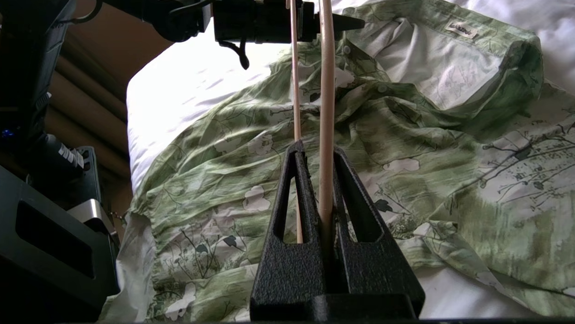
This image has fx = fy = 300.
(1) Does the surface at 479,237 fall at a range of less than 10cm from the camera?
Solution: No
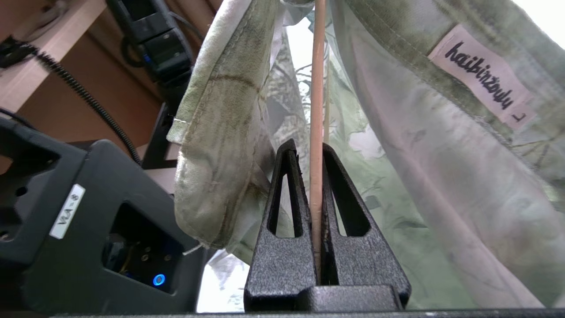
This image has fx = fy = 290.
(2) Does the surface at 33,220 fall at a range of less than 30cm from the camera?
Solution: Yes
